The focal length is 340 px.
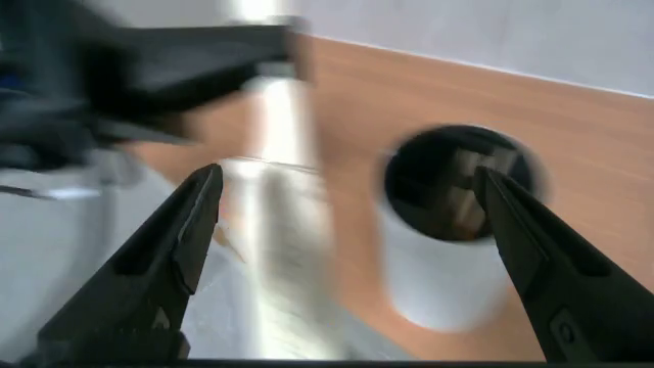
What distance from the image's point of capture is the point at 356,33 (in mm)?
873

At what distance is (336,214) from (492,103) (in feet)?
1.291

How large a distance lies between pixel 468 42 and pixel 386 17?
0.202m

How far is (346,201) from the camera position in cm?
58.8

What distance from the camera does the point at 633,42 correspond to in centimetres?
52.5

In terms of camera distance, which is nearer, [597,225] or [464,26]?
[597,225]

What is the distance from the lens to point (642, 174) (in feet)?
1.639

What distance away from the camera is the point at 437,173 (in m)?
0.328

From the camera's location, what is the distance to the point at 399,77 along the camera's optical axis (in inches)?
31.05

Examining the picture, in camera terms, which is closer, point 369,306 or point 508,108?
point 369,306

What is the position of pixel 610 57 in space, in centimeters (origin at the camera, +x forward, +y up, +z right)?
(55.7, 21.6, 48.6)

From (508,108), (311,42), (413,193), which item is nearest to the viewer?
(413,193)

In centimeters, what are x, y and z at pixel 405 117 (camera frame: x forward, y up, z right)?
(71.4, 14.5, 17.4)

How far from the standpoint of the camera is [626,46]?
1.748ft

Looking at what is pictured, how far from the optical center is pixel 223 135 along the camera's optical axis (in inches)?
32.49

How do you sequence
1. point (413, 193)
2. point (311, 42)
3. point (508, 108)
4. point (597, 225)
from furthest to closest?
point (311, 42) → point (508, 108) → point (597, 225) → point (413, 193)

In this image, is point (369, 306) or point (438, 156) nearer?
point (438, 156)

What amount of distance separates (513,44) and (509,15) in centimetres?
5.6

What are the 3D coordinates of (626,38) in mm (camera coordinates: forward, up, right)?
(526, 235, 484)

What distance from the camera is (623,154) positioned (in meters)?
0.528

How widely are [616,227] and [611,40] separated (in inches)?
12.45

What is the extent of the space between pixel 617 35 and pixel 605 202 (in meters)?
0.279

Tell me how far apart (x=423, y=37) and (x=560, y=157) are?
394 mm
